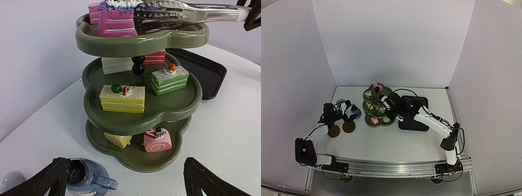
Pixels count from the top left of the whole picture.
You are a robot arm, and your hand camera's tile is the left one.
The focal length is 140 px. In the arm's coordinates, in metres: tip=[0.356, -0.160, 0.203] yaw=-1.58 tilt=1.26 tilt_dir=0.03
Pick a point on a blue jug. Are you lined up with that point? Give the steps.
Blue jug: pixel (83, 177)
Spot straight below the gripper: (137, 195)
Gap right in the image ≈ -0.085 m
Gap up in the image ≈ 0.018 m
Image right, in the arm's axes = (cos(yaw), sin(yaw)) = (cos(-1.58), sin(-1.58)) = (-0.009, -1.000)
Image up, in the arm's axes = (-sin(yaw), cos(yaw)) = (1.000, -0.009)
Move = gap right · image right + gap up · image up = -0.085 · (-0.009, -1.000) + 0.018 · (1.000, -0.009) = (0.019, 0.085) m
Target = tip + move = (0.356, -0.160) + (0.019, 0.085) = (0.375, -0.075) m
Length of the move = √(0.019² + 0.085²) = 0.087 m
Lined up (within 0.02 m)? 0.087 ≥ 0.02, so no
